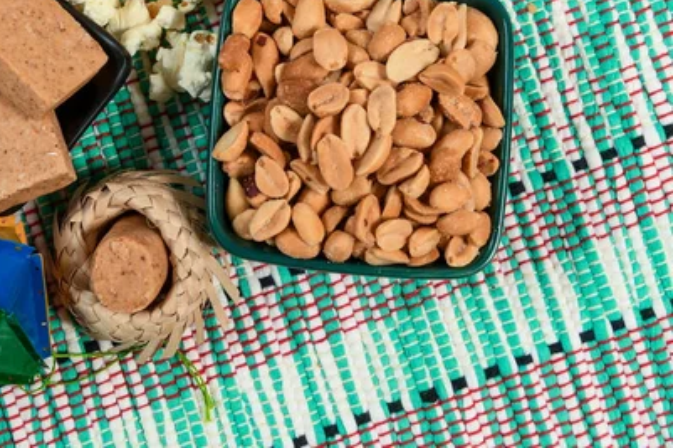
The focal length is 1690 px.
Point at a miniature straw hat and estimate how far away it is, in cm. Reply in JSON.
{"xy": [182, 252], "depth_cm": 62.5}
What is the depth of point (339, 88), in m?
0.610
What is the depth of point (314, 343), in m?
0.679
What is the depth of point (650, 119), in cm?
67.8
